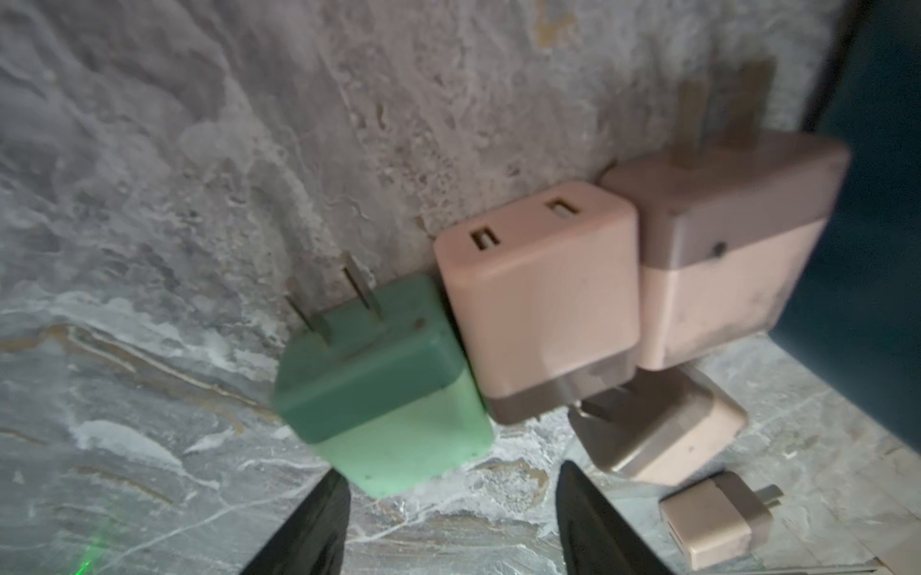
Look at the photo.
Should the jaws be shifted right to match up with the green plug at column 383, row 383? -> Nope.
